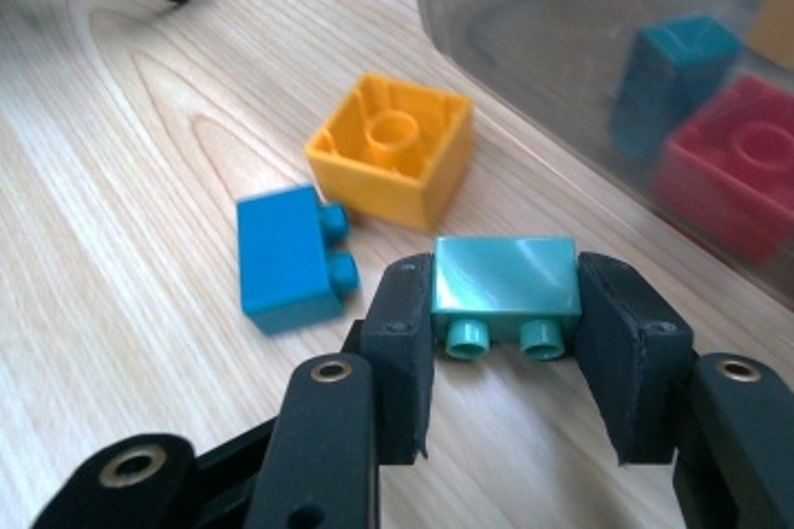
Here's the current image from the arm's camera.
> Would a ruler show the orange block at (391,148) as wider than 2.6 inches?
No.
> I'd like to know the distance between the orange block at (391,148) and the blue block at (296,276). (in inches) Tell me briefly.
Around 1.5 inches.
